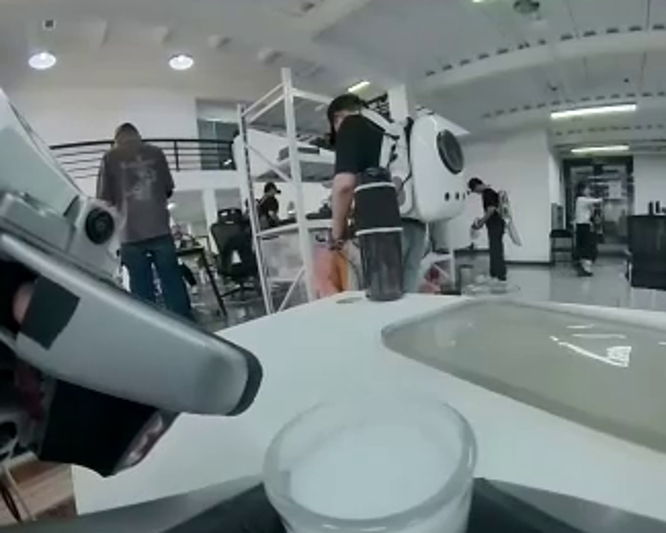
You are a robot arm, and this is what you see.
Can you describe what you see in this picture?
A white table with a translucent cup and a dark bottle on it is in front of me, with several people standing in a large room behind it.

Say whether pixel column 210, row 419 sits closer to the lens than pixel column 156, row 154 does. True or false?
True.

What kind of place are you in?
A large indoor workspace

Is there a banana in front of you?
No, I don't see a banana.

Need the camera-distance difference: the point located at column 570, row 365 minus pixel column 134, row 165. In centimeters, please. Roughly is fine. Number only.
-176

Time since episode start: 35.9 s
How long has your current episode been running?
35.9 s

